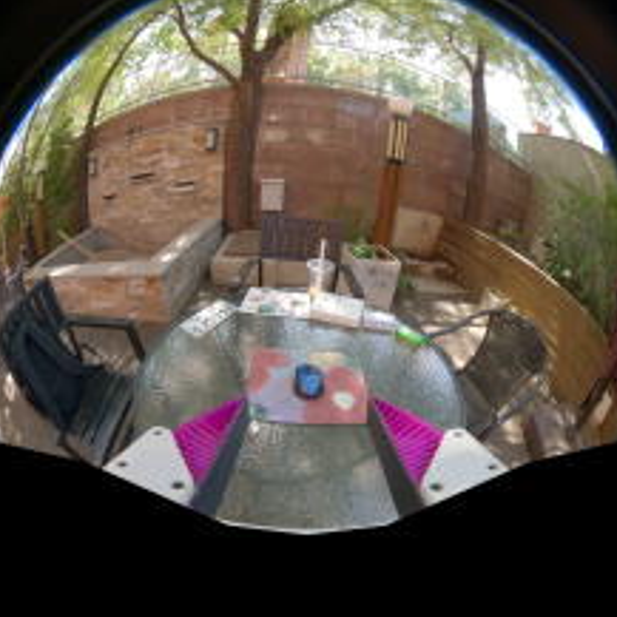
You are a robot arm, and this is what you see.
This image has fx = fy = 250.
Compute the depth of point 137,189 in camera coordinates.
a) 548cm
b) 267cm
b
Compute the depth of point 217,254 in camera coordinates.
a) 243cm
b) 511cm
a
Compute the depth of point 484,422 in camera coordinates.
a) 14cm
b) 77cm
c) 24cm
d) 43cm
b
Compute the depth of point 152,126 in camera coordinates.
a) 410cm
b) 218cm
b
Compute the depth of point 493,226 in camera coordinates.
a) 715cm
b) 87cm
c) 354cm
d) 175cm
c
